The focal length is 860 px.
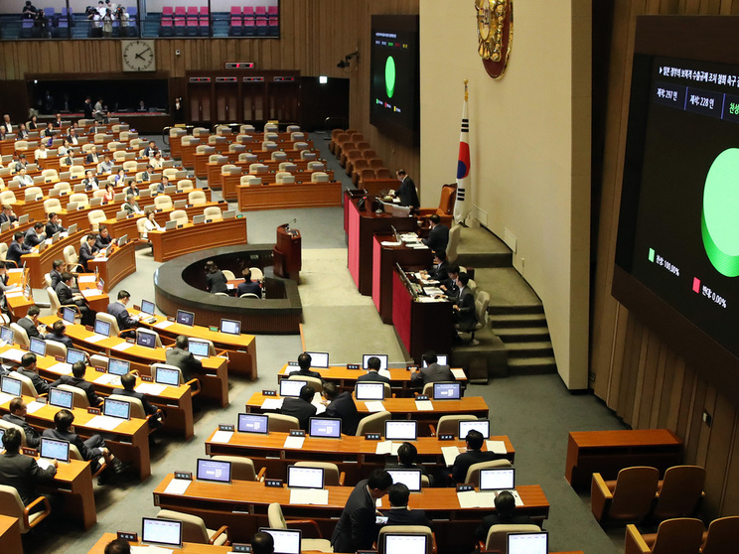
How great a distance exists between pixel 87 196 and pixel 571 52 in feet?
41.6

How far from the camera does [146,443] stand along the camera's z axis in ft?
29.5

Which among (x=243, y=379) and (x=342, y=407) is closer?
(x=342, y=407)

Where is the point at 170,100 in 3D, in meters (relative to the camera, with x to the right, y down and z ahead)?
(-7.32, -6.49, 31.92)

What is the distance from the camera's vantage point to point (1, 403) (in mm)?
9387

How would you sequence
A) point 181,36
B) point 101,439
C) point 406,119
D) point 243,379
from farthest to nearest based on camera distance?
1. point 181,36
2. point 406,119
3. point 243,379
4. point 101,439

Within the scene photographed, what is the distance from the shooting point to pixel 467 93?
51.2 feet

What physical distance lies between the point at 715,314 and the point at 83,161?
1866cm

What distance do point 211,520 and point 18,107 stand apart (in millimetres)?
27726

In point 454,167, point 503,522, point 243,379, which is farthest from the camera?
point 454,167

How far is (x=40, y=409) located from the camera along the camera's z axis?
9.23 meters

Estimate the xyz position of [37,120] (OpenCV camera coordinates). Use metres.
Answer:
(-11.89, -5.60, 31.24)

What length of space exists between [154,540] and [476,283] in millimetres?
7557

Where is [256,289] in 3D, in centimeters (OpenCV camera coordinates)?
(-188, 21, 1442)

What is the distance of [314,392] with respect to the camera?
357 inches

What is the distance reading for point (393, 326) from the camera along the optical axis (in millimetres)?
13105

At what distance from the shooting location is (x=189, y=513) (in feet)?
24.0

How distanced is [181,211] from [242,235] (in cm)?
138

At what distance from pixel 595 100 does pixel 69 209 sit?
1201cm

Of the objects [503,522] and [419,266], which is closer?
[503,522]

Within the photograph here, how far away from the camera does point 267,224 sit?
1986cm

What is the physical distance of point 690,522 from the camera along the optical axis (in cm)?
686

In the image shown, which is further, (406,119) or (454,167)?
(406,119)
